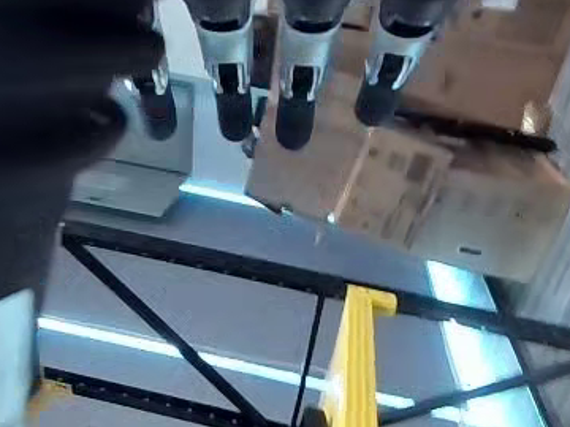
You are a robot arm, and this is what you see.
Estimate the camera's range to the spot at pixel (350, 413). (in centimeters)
approximately 58.8 cm

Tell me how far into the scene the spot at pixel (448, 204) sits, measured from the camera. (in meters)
approximately 1.371 m

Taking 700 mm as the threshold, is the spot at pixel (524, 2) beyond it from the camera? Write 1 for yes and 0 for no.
1

